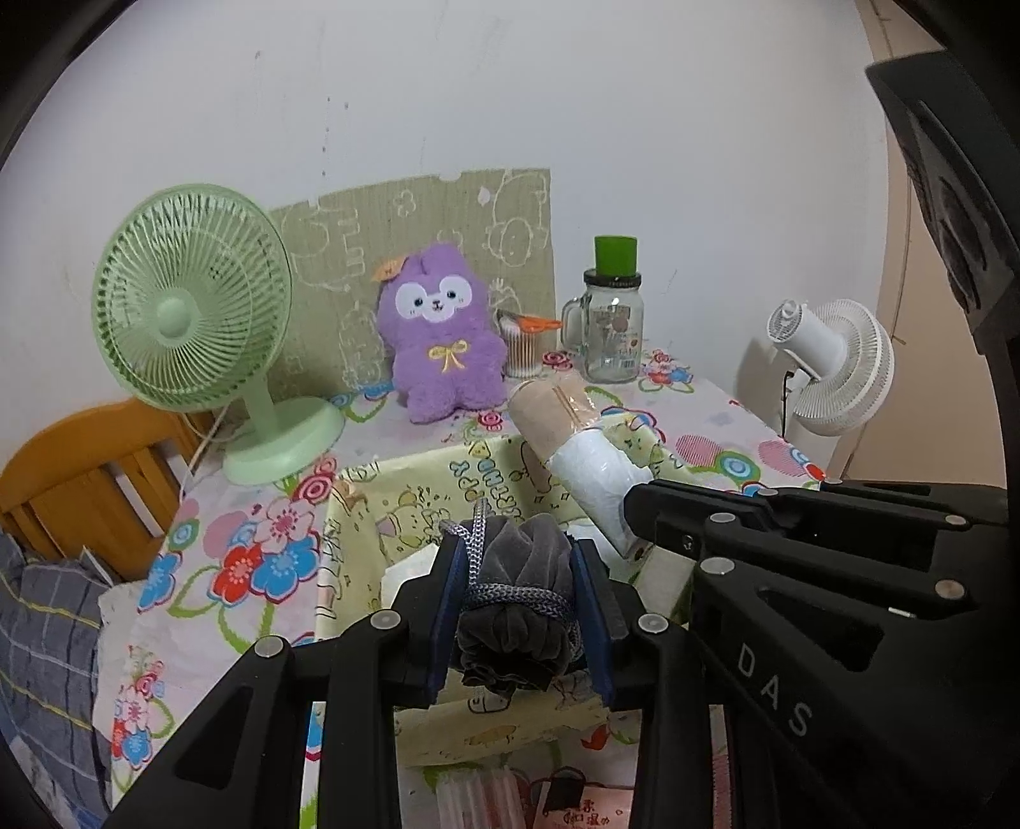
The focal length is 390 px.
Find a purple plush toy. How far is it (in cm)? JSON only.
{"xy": [433, 309], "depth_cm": 42.1}
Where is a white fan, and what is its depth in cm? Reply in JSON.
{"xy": [841, 349], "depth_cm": 53.0}
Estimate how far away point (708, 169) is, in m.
0.486
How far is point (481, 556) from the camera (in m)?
0.119
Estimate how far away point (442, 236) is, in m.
0.466
